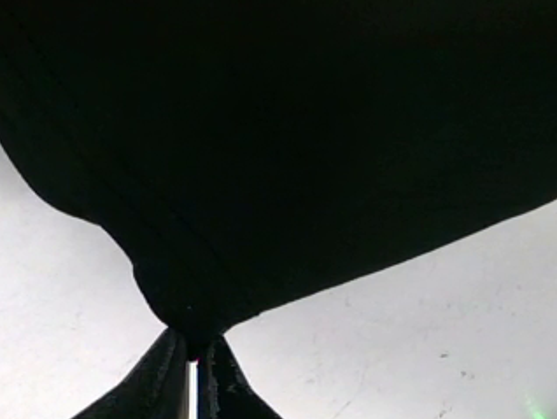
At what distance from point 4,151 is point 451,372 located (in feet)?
0.570

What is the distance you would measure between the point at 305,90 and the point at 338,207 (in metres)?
0.037

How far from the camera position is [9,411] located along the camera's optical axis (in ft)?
0.715

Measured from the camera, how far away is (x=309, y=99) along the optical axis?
6.55 inches

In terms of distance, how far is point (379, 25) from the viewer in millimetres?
159

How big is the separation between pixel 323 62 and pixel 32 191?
0.079m

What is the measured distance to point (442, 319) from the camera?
9.17 inches

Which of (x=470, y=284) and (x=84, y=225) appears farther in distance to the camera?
(x=470, y=284)

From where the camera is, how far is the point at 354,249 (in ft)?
0.645

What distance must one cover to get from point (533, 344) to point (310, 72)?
0.146 meters

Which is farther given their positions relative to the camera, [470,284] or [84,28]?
[470,284]

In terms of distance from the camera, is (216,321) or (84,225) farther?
(216,321)

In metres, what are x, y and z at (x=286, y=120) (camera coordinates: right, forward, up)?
(0.002, 0.169, 0.021)

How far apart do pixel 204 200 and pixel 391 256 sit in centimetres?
5.9

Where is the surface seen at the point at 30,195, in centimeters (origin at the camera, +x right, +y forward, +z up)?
(-6.3, 17.1, 0.4)

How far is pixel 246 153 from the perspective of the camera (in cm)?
17.3

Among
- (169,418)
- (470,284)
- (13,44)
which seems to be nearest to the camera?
(169,418)

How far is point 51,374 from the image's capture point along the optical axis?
0.212 m

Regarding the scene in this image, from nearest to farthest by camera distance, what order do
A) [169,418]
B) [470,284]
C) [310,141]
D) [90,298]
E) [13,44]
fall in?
1. [169,418]
2. [13,44]
3. [310,141]
4. [90,298]
5. [470,284]

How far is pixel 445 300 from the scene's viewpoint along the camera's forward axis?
0.747 feet

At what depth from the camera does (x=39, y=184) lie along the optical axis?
16.8cm

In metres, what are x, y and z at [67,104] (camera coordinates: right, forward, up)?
(-0.049, 0.156, 0.024)

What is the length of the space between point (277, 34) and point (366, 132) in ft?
0.115
